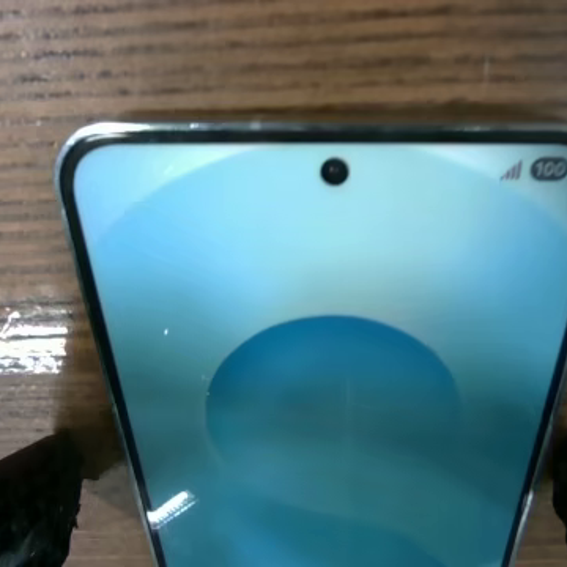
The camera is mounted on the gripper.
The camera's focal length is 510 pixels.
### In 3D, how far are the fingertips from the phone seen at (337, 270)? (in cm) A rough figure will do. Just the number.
4

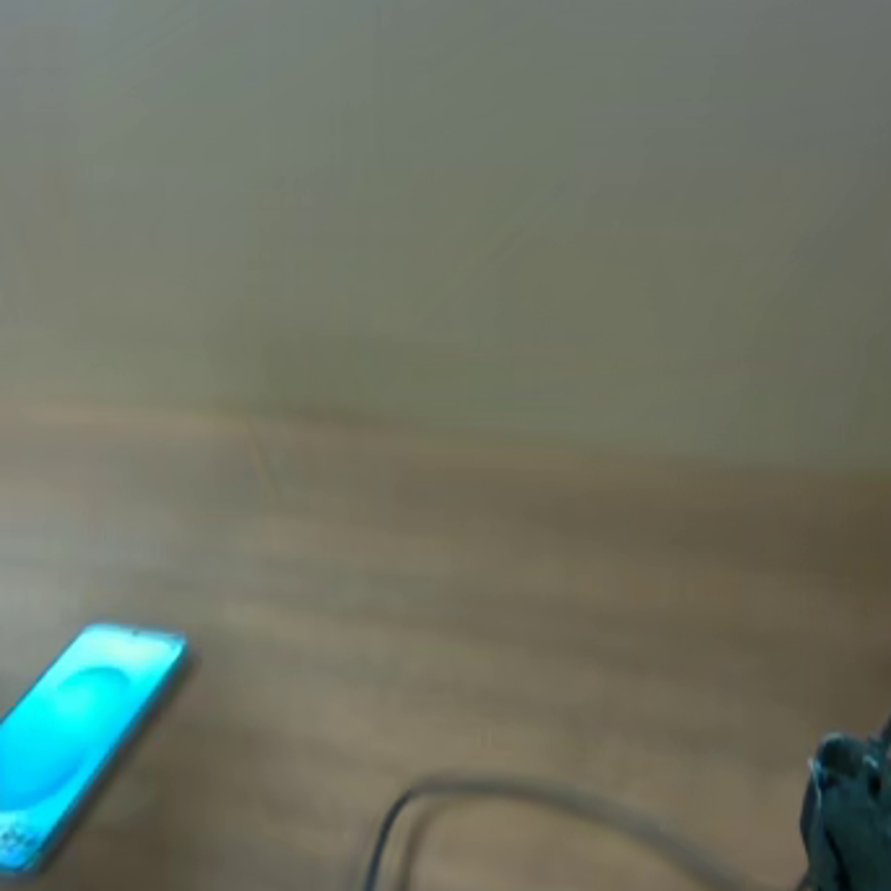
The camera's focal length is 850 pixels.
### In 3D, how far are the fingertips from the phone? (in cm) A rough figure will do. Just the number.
37

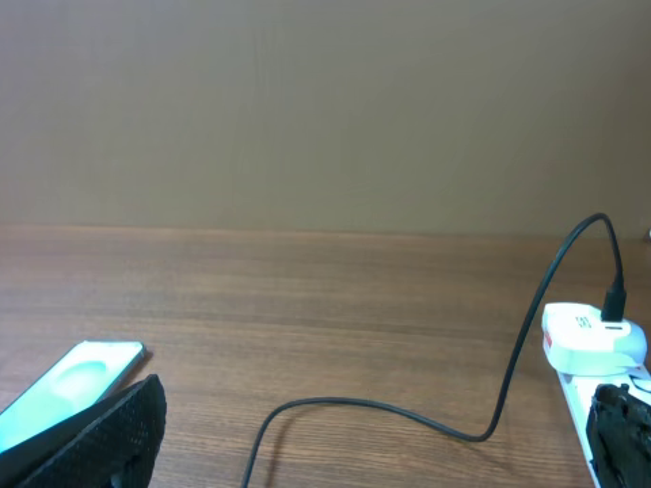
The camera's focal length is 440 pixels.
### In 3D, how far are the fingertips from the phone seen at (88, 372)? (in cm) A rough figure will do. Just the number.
38

